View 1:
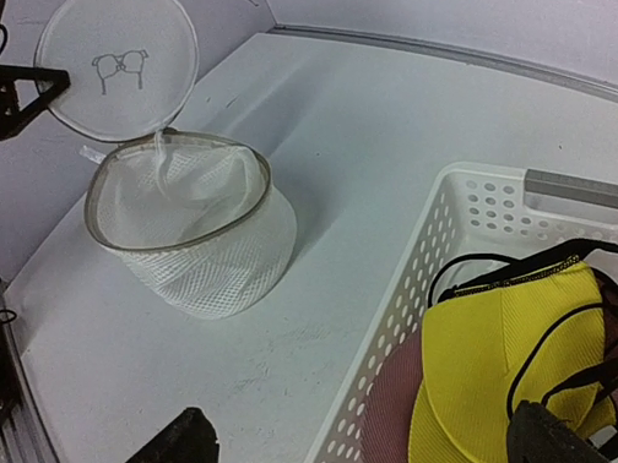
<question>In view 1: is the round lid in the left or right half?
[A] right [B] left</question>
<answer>[B] left</answer>
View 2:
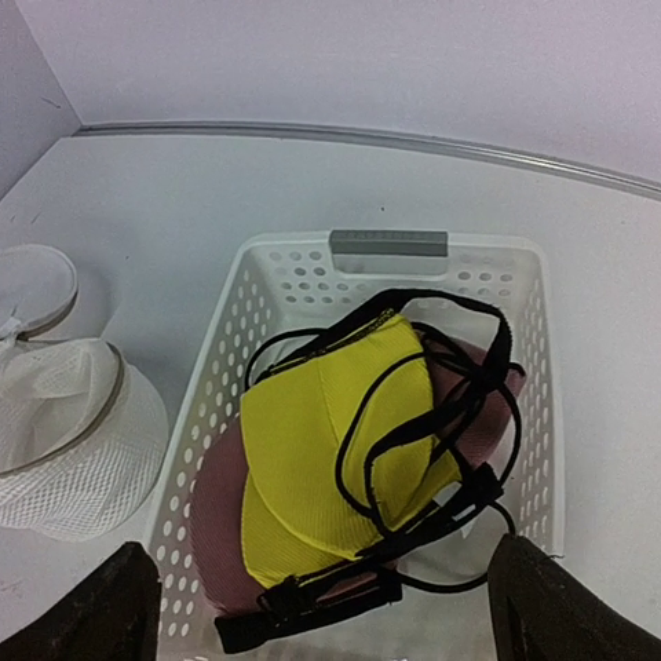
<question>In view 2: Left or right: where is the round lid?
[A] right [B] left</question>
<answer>[B] left</answer>
